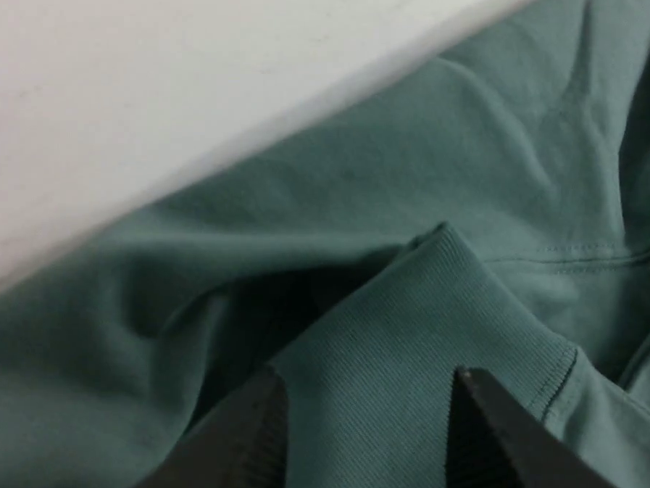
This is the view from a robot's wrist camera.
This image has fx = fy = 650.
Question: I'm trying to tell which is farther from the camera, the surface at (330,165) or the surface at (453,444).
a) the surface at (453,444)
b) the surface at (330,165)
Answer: b

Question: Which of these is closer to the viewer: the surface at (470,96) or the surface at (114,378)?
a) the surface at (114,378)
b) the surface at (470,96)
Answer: a

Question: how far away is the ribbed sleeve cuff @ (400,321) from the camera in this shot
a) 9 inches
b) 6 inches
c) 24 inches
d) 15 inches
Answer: b

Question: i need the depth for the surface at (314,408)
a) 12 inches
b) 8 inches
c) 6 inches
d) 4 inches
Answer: c

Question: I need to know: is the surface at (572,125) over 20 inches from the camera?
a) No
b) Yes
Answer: a

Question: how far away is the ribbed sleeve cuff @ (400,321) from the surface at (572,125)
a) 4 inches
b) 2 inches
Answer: a

